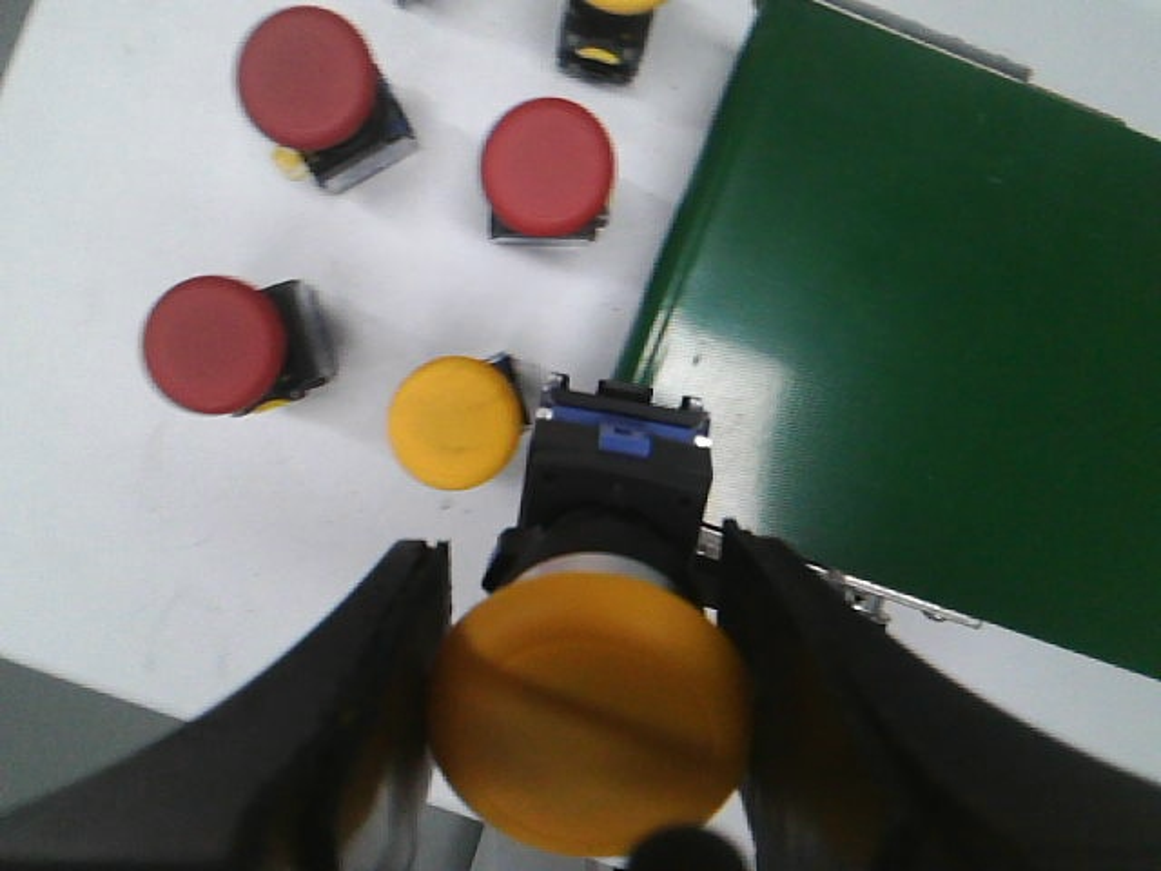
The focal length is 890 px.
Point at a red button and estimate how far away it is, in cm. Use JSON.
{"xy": [546, 167], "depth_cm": 24.7}
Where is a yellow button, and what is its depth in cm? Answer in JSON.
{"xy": [454, 418], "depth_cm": 25.3}
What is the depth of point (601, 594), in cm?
10.3
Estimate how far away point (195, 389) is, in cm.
24.7
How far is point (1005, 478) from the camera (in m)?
0.265
